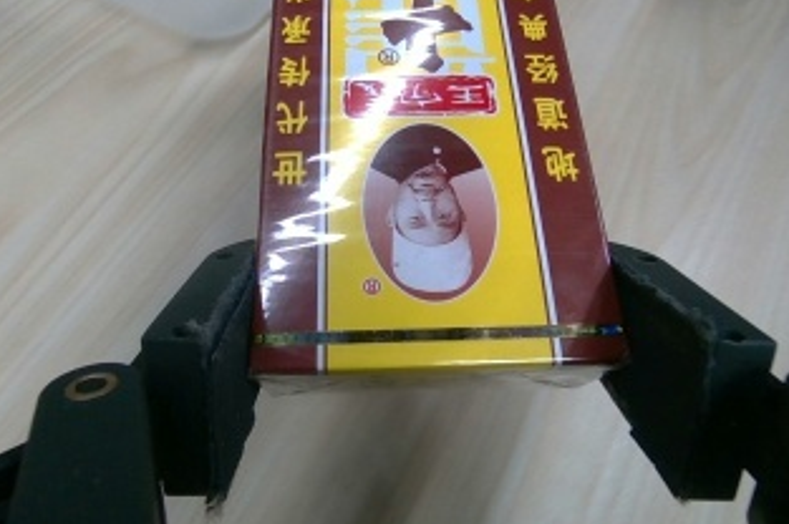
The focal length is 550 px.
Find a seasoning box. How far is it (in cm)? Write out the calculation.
Pixel: (434, 263)
Opposite edges: (262, 159), (587, 162)
Size in the image = √((587 − 262)² + (162 − 159)²) = 325 px
Actual size ≈ 5.6 cm
Distance = focal length × actual size / size in the image = 550 × 5.6 / 325 = 9.5 cm
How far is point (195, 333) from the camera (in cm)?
6.8
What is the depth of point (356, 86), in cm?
10.0
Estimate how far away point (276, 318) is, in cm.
8.3
